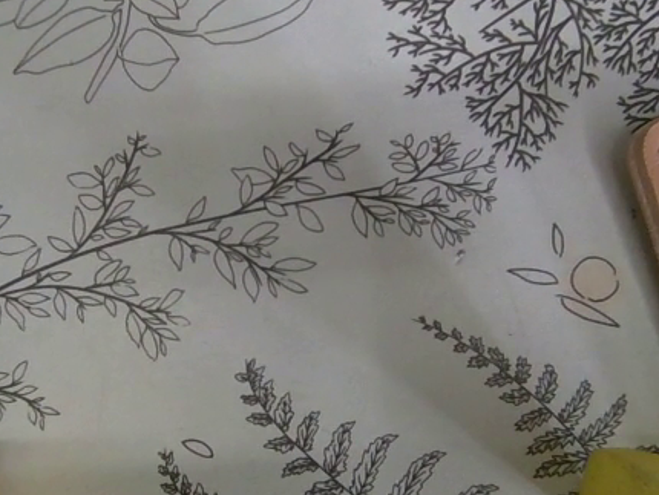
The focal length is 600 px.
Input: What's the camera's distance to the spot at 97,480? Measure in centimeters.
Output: I'd estimate 9.2 centimeters.
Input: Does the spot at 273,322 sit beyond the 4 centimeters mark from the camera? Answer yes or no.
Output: yes
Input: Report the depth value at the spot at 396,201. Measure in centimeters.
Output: 9.6 centimeters, roughly.
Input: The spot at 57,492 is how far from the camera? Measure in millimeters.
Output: It's about 92 millimeters away.
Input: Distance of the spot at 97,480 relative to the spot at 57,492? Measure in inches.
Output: Somewhere around 0.3 inches.
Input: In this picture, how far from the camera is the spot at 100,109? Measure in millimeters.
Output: It's 93 millimeters away.
